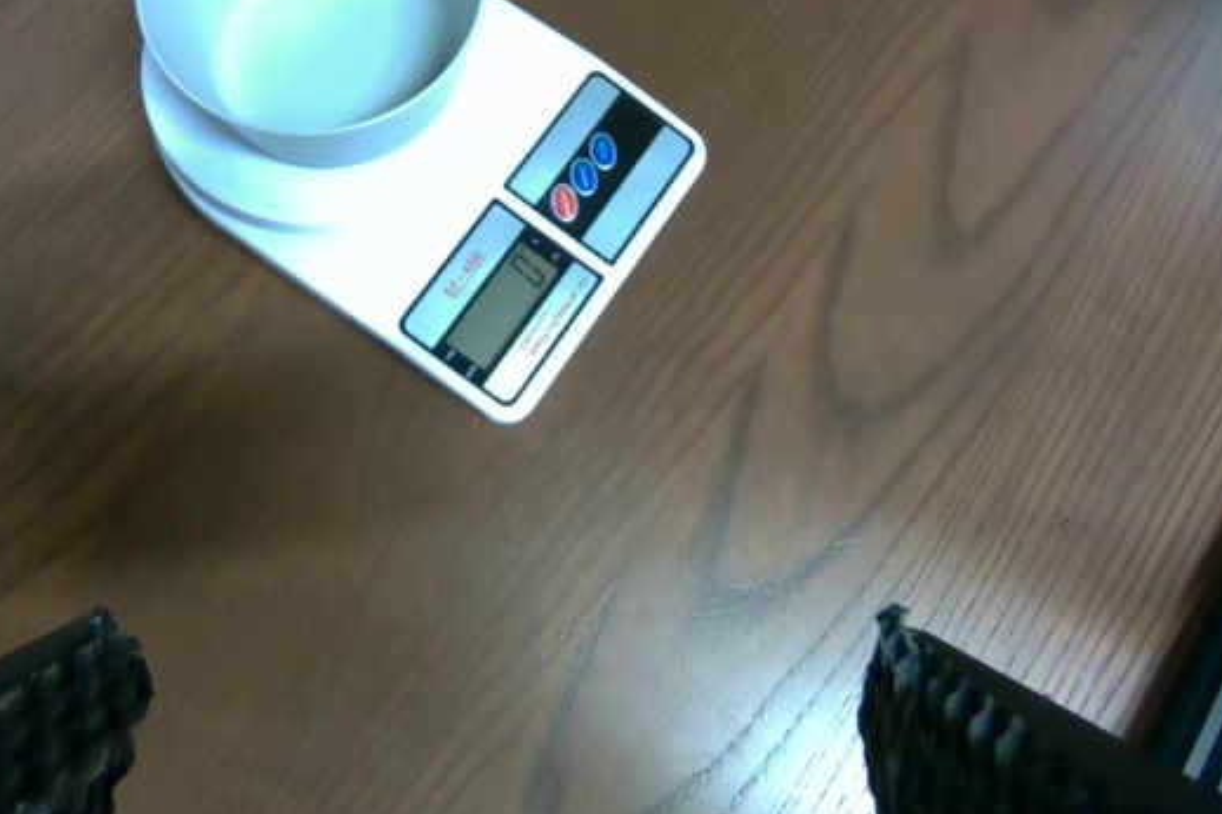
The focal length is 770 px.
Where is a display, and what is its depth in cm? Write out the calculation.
Position in the image: (507, 302)
Endpoints: (466, 355), (540, 255)
Apparent size = sqrt((540 - 466)^2 + (355 - 255)^2) = 124 px
Actual size ≈ 5.1 cm
Depth = focal length * actual size / apparent size = 770 * 5.1 / 124 = 31.7 cm
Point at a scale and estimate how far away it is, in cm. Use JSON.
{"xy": [469, 238], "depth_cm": 30.7}
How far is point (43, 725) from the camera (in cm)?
7.6
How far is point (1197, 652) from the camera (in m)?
0.302
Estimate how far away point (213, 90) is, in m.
0.281
